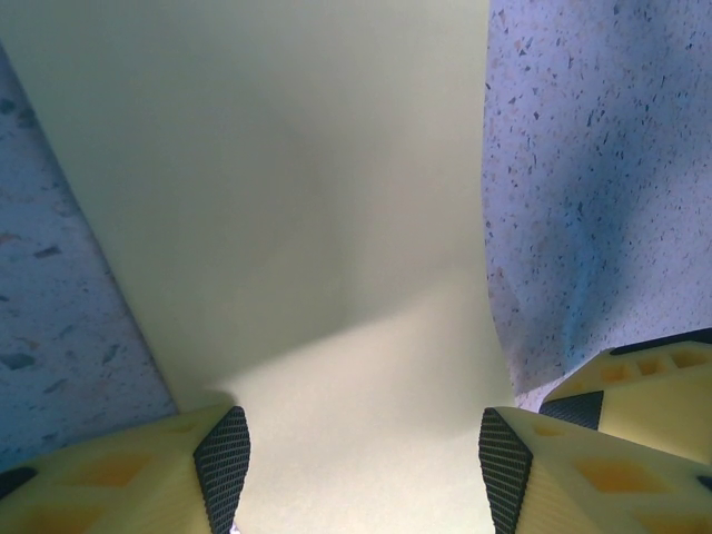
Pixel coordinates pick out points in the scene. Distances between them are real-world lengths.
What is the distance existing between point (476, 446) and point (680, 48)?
189mm

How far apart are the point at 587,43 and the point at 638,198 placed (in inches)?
3.40

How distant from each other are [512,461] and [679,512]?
25mm

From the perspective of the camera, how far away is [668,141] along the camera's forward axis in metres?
0.202

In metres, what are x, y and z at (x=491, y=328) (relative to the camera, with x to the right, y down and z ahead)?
(0.046, 0.021, 0.146)

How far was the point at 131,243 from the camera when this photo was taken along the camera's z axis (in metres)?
0.073

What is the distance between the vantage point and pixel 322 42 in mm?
85

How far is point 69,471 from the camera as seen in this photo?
0.062m

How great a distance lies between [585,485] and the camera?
5.9 centimetres

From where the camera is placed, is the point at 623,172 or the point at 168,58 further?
the point at 623,172

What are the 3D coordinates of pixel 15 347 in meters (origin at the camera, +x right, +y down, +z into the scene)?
(-0.053, 0.013, 0.066)

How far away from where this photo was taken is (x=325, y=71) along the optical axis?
0.087 meters

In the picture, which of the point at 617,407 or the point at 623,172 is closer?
the point at 617,407

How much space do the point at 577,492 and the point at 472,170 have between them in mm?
86

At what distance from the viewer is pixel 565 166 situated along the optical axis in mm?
151

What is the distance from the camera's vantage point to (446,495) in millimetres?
155

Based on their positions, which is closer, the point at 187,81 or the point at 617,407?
the point at 187,81
